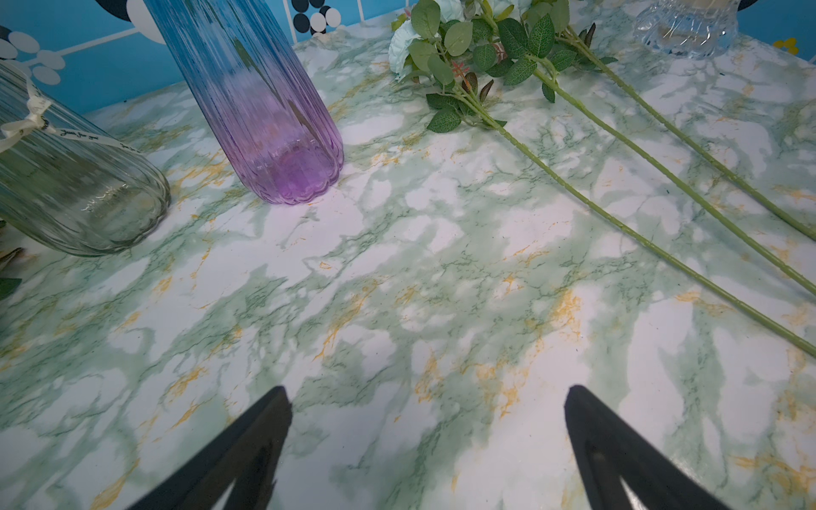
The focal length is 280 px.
- When listing objects in order starting from the image's left edge, does the vase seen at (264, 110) come before or after the gripper?
- Before.
- Suppose another picture is butted against this photo's left edge. Is the vase nearer that shared border than the opposite edge?
- Yes.
